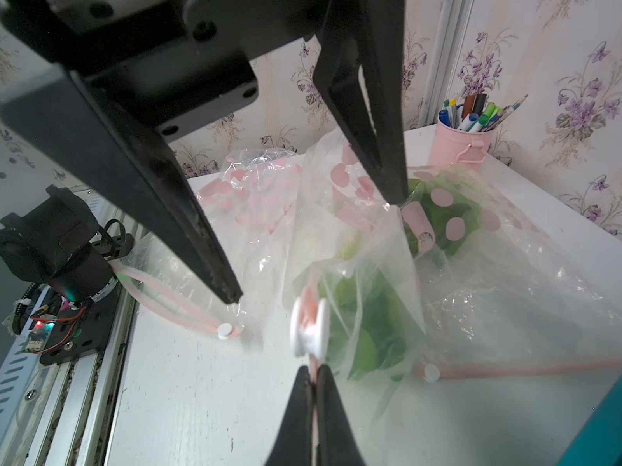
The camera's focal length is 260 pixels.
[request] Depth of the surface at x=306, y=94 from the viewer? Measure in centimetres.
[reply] 62.4 centimetres
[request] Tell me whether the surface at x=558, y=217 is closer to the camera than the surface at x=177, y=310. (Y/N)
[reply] N
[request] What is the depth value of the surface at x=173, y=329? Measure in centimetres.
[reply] 34.0 centimetres
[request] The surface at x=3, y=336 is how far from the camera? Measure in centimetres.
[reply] 34.7 centimetres
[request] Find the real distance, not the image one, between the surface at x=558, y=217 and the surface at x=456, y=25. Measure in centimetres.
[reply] 45.4 centimetres
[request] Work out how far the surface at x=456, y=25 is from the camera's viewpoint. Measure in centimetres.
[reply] 59.4 centimetres
